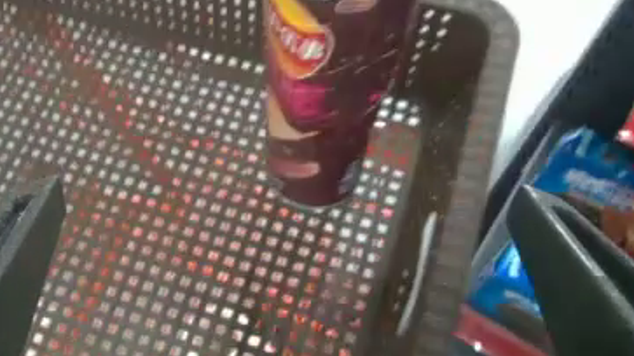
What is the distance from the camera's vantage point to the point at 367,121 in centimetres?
29.9

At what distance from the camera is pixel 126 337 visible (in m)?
0.330

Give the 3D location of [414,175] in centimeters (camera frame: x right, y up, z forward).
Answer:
(6.3, 0.1, 38.9)

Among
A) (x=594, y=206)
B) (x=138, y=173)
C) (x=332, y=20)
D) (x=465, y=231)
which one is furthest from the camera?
(x=594, y=206)

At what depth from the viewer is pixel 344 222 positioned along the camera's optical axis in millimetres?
372

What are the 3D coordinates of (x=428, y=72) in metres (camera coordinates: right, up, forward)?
(0.071, 0.067, 0.390)

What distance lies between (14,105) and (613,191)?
56.3cm

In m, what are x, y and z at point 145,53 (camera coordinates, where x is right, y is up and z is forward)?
(-0.130, 0.094, 0.429)

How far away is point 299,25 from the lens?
231 millimetres

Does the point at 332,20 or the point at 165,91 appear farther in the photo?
the point at 165,91

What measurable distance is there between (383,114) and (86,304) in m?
0.236

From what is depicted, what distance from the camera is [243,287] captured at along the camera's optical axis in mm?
348

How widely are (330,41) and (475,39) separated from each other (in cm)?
16.0

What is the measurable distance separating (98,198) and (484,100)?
24.7 cm

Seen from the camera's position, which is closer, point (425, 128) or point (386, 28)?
point (386, 28)

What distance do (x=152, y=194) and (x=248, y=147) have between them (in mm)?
73

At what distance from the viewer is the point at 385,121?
1.337 ft

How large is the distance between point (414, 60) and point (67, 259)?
0.852ft

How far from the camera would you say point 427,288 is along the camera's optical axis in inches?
10.97

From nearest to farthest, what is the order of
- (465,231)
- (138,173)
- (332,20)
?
(332,20), (465,231), (138,173)

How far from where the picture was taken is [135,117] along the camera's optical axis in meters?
0.403

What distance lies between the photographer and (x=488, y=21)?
35.5cm

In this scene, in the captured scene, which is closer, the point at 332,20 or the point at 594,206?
the point at 332,20
